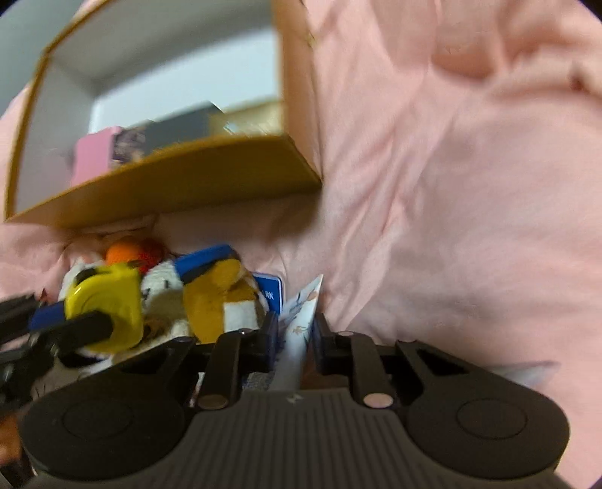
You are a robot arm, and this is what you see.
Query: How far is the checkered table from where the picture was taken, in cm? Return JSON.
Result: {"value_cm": null}
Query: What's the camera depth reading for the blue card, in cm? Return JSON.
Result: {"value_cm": 20.0}
